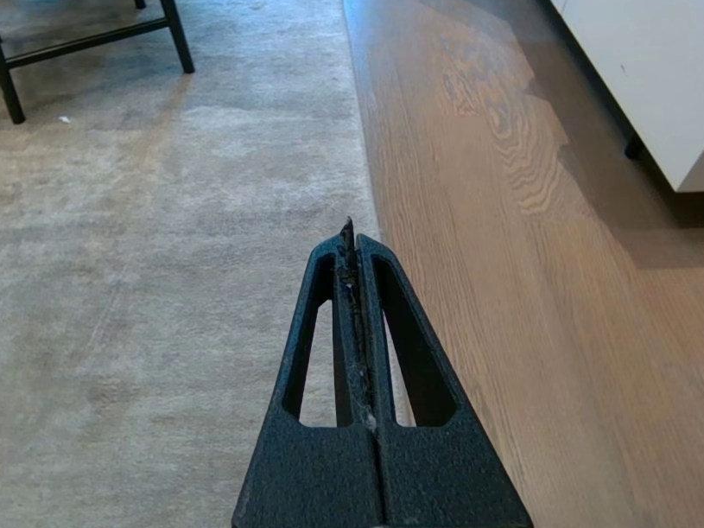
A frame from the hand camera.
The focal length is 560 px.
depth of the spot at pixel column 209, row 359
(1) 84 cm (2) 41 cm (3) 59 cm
(1)
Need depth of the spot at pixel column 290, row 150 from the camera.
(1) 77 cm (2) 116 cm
(2)
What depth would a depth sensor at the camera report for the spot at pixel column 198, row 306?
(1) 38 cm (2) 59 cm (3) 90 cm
(3)
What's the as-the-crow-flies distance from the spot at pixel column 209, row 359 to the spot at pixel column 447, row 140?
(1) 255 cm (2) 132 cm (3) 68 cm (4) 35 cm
(3)
